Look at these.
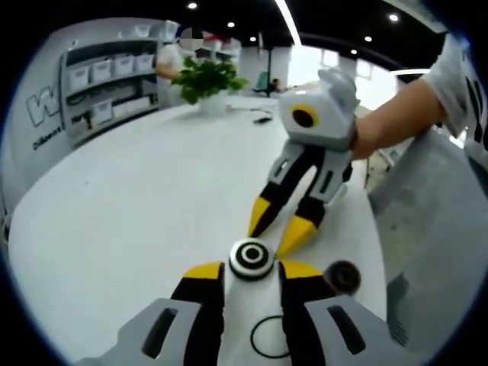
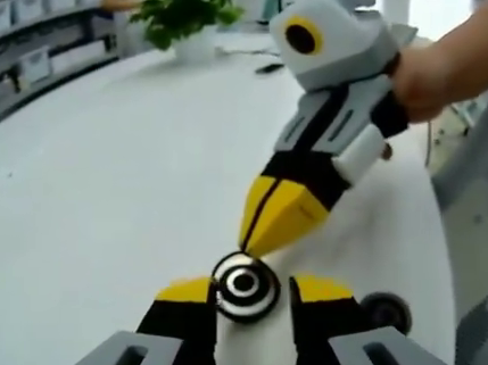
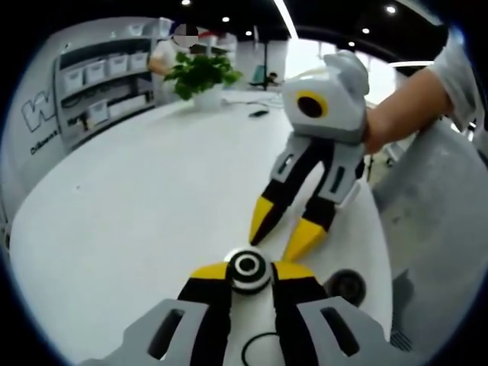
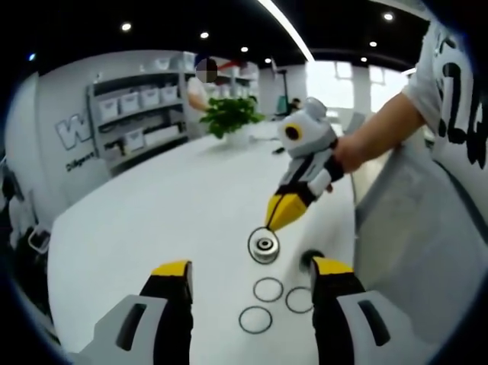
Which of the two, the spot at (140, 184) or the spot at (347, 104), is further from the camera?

My answer is the spot at (347, 104).

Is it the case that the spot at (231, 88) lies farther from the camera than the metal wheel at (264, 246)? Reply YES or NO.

YES

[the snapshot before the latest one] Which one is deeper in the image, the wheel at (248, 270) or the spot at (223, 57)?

I'd go with the spot at (223, 57).

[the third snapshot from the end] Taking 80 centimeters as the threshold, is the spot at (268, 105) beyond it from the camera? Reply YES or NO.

NO

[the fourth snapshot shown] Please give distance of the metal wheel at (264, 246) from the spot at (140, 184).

My estimate is 62.9 centimeters.

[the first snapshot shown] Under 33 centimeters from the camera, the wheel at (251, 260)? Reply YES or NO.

YES

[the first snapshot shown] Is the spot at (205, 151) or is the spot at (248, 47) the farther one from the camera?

That's the spot at (248, 47).

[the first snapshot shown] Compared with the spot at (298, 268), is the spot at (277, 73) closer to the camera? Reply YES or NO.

NO

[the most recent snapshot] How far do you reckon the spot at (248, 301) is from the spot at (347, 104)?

Best guess: 507.4 centimeters.

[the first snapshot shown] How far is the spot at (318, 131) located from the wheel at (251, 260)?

Close to 13.7 centimeters.

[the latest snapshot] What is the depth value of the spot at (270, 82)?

It's 411.7 centimeters away.

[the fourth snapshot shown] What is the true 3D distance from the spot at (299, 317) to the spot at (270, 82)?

Approximately 519.4 centimeters.

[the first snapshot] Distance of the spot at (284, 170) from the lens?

It's about 18.3 centimeters away.

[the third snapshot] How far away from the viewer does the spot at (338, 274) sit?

About 11.0 centimeters from the camera.

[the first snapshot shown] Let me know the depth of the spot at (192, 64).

Somewhere near 58.1 centimeters.

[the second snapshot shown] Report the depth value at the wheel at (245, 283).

14.0 centimeters.

